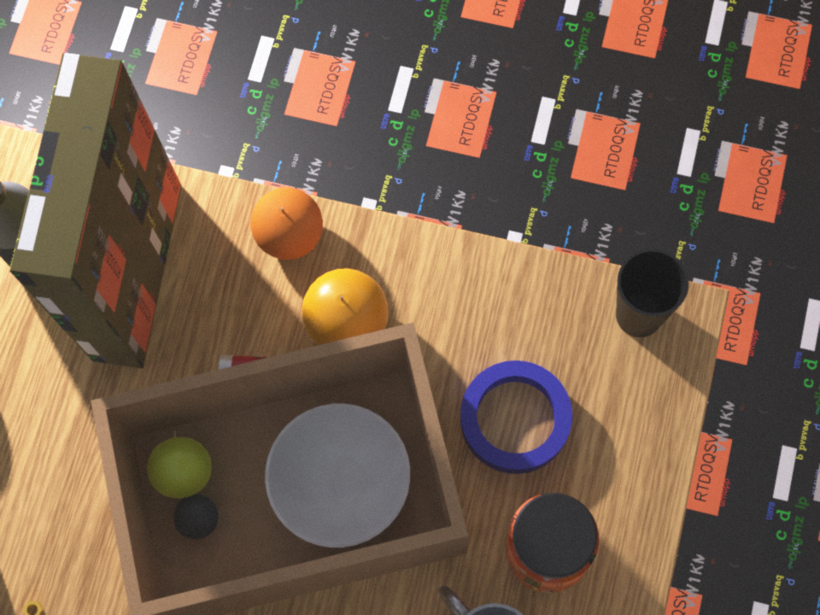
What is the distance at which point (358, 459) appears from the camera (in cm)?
140.3

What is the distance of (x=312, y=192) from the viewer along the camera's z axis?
2218mm

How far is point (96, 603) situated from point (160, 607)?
148 millimetres

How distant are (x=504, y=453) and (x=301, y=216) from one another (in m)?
0.302

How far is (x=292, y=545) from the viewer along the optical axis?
1.385 meters

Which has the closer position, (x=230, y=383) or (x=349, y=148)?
(x=230, y=383)

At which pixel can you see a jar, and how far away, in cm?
(552,542), 127.5 cm

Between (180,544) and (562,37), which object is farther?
(562,37)

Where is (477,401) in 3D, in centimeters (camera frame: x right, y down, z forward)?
(6.5, 9.1, 139.9)

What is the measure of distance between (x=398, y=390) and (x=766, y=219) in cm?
95.9

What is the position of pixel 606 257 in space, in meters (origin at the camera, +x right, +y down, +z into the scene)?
(0.293, -0.075, 2.173)

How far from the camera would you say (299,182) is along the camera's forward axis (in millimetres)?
2223

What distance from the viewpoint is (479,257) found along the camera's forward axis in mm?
1467

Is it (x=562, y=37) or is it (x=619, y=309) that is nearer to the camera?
(x=619, y=309)

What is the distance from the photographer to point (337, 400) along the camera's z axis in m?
1.425

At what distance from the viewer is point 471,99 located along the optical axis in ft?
7.400

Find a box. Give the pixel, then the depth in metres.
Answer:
(98,213), 1.221 metres

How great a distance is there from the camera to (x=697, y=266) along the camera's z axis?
85.25 inches

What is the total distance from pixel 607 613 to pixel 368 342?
341 millimetres
